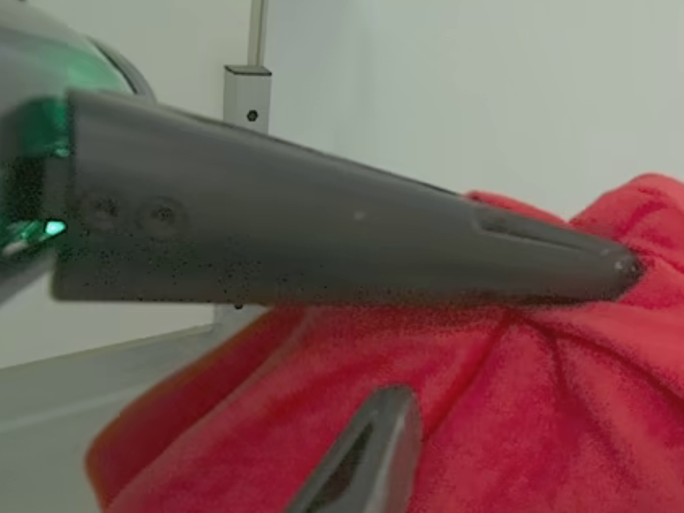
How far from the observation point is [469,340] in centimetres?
12.2

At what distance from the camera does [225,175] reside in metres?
0.10

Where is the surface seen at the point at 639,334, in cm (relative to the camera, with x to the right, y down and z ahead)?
(4.5, 1.1, 11.6)

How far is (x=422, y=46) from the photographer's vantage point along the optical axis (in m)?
0.90

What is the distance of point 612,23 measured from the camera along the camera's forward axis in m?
0.69

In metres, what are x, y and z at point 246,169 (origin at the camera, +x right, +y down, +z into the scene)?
(-0.011, -0.010, 0.104)

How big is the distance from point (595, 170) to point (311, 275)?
66.4 cm

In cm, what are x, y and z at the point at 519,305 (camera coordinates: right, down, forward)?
(2.7, 0.7, 12.1)

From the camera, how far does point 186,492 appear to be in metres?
0.13

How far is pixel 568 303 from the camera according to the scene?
12.2cm

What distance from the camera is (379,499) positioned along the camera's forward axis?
0.09 m

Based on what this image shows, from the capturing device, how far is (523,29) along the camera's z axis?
0.78 m

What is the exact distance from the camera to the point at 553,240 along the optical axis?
0.390 feet
